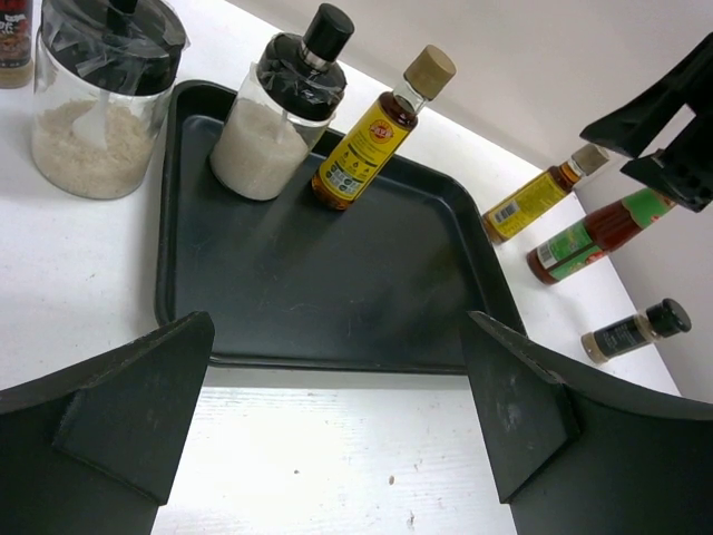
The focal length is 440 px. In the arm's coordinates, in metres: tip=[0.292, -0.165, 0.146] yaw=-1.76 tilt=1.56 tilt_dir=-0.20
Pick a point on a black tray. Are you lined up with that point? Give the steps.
Black tray: pixel (305, 284)
Where the gripper would land, going straight down: (202, 433)
Offset right in the image ≈ 0.052 m
Offset up in the image ≈ 0.120 m
Image right, in the arm's axes = (cos(yaw), sin(yaw)) = (cos(-1.76), sin(-1.76)) = (-0.188, -0.982)
Image up, in the arm's axes = (-sin(yaw), cos(yaw)) = (0.982, -0.188)
Move = offset right × image right + offset up × image up = 0.052 × (-0.188, -0.982) + 0.120 × (0.982, -0.188) = (0.108, -0.074) m
Goal = tip + move = (0.292, -0.165) + (0.108, -0.074) = (0.400, -0.239) m
Length of the move = √(0.108² + (-0.074)²) = 0.131 m
Lined up (within 0.02 m)? 0.131 ≥ 0.02, so no
